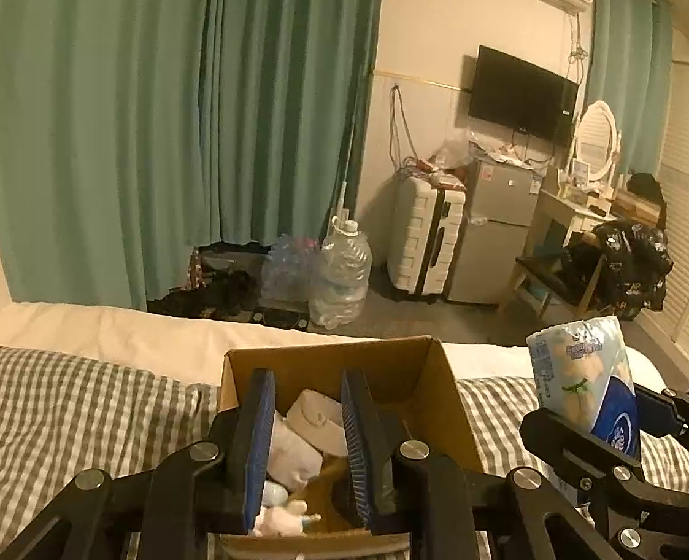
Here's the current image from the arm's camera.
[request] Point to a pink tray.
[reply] can't see any pink tray
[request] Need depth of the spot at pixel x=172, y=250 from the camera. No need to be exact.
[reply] 5 feet
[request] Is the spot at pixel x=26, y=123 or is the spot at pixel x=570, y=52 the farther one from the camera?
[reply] the spot at pixel x=570, y=52
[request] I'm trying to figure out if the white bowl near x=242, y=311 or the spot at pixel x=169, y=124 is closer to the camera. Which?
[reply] not visible
